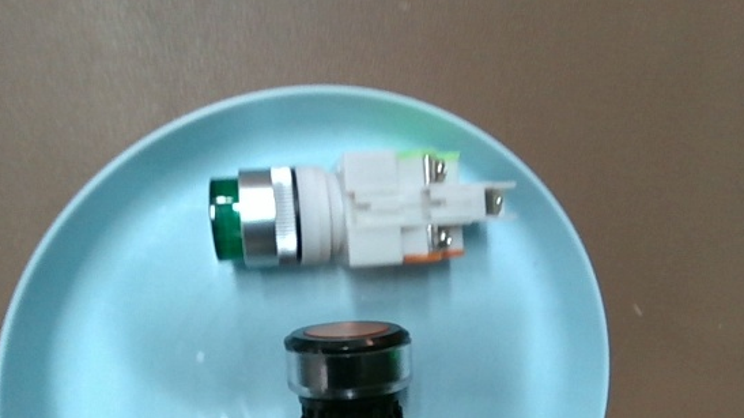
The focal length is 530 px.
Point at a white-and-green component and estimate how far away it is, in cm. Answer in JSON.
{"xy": [358, 213], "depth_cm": 14.0}
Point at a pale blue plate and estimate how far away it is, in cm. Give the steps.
Pixel: (99, 343)
Opposite edges: (1, 338), (595, 283)
Apparent span = √((595 - 1)² + (338 - 283)²) = 597 px
Actual span ≈ 17.6 cm
Depth = focal length · actual span / apparent span = 530 · 17.6 / 597 = 15.6 cm
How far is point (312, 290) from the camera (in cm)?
17.0
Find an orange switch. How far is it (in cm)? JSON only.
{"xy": [350, 366], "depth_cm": 13.7}
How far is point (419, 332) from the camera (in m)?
0.179
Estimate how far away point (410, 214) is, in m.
0.141
